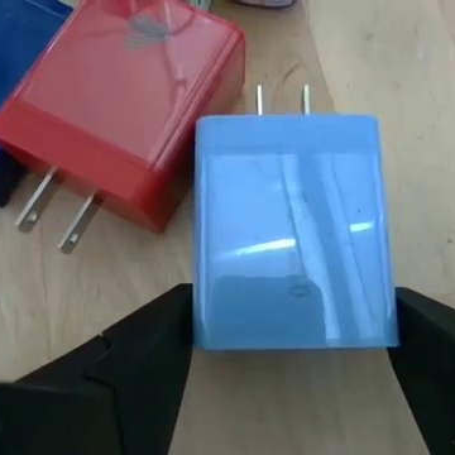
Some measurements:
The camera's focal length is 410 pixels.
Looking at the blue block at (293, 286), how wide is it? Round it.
0.04 m
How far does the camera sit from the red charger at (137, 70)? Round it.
0.10 m
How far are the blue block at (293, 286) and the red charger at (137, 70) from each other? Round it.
0.06 m
